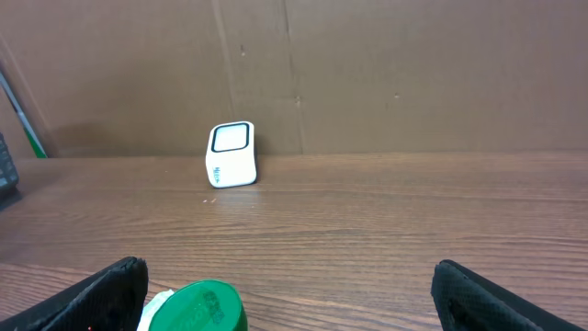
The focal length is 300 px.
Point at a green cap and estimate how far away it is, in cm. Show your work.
Location: (203, 307)
Edges: (162, 305), (242, 305)
Apparent size = 242 − 162 = 80 px
Physical size ≈ 6.1 cm
Depth = focal length × physical size / apparent size = 300 × 6.1 / 80 = 22.9 cm
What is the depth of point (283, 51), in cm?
57.2
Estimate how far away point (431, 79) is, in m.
0.526
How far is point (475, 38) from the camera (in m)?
0.482
